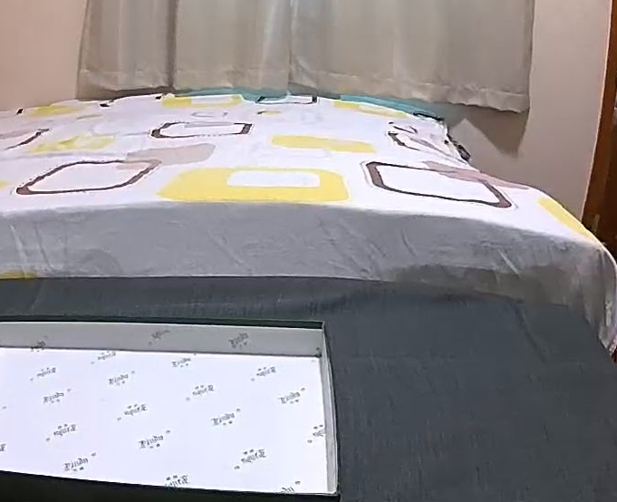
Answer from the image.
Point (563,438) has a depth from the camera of 0.41 metres.
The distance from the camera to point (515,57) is 1.92 metres.
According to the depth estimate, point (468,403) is 0.45 metres from the camera.
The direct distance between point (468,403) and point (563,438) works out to 0.09 metres.
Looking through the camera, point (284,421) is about 0.41 metres away.
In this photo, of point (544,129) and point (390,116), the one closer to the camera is point (390,116).
